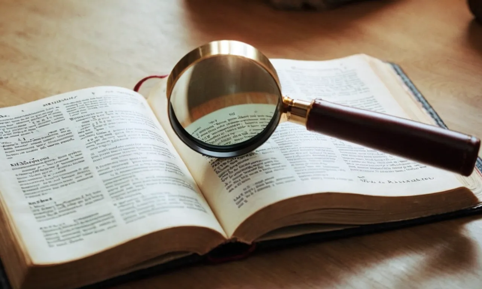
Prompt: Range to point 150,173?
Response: 44.7 cm

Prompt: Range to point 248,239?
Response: 43.8 cm

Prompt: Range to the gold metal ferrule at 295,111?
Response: 45.3 cm

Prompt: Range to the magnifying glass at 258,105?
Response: 47.6 cm

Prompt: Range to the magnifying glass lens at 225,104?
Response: 47.8 cm

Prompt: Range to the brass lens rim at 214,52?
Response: 44.3 cm

